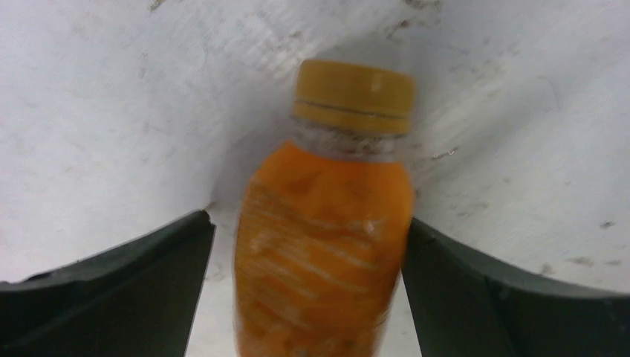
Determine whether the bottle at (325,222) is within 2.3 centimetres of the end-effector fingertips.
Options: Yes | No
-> No
